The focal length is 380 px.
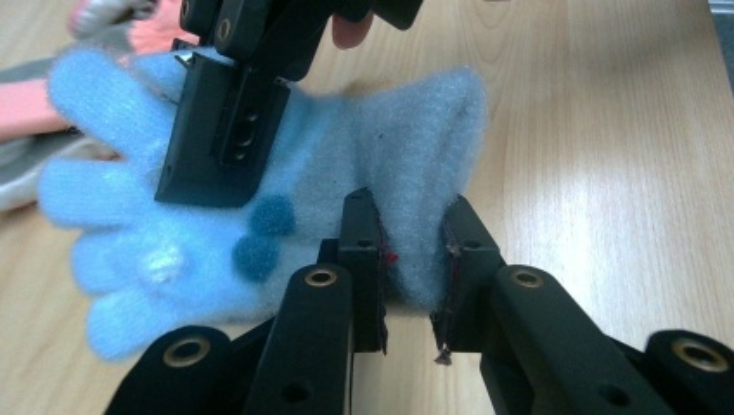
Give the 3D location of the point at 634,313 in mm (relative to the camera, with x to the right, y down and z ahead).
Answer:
(116, 46, 162)

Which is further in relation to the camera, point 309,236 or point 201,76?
point 309,236

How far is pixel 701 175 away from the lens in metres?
0.18

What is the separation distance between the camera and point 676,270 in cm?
16.7

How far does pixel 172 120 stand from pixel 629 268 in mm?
195

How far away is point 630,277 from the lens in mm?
168

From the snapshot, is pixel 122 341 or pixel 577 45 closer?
pixel 122 341

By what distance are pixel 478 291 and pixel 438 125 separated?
40mm

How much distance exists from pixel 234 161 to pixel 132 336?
52 mm

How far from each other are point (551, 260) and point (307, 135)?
0.438 feet

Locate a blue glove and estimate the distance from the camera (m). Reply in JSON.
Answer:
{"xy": [286, 215], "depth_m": 0.101}

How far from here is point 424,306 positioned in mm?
88

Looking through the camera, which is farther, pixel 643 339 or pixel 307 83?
pixel 307 83

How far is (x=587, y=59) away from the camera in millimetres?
220

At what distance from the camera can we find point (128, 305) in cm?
9.4

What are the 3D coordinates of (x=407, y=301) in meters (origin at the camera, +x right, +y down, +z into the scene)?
(0.010, 0.022, 0.089)

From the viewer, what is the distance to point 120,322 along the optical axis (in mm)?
93

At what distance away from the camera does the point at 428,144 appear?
0.09 meters
